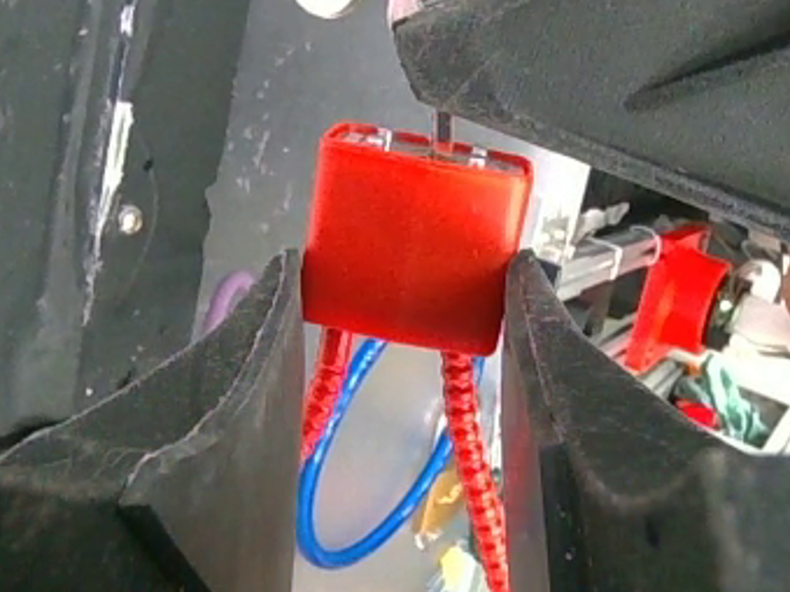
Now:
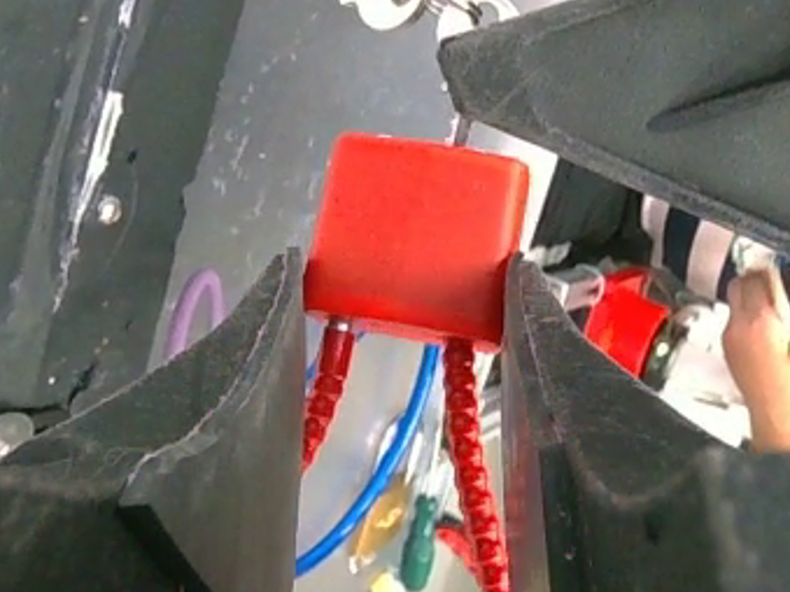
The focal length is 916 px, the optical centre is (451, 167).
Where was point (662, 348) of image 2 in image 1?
[725, 304]
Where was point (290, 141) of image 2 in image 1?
[313, 131]
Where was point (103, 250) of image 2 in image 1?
[128, 260]
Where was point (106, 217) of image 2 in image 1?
[127, 228]
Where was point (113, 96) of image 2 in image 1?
[122, 106]
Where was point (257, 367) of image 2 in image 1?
on the gripper
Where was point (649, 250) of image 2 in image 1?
hidden
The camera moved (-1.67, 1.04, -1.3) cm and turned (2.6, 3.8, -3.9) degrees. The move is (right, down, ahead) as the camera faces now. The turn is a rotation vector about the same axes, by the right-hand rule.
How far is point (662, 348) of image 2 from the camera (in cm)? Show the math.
Same point in image 1: (725, 304)
Lens distortion: small
Without the rotation = (725, 304) rotated by (-2.6, -3.8, 3.9) degrees = (651, 360)
Shift in y = 360 - 348 = 12 px
Pixels from centre = 360 - 167 = 193 px
Depth = (focal length * move down - pixels from centre * move ahead) / shift = (916 * 1.04 - 193 * (-1.3)) / 12 = (952.64 - (-250.9)) / 12 = 1203.54 / 12 = 100.3 cm
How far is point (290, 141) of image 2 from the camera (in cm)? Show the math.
Same point in image 1: (313, 131)
Lens distortion: small
Without the rotation = (313, 131) rotated by (-2.6, -3.8, 3.9) degrees = (252, 161)
Shift in x = 252 - 290 = -38 px
Pixels from centre = 252 - 451 = -199 px
Depth = (focal length * move right - pixels from centre * move ahead) / shift = (916 * (-1.67) - (-199) * (-1.3)) / (-38) = (-1529.72 - 258.7) / (-38) = -1788.42 / (-38) = 47.1 cm
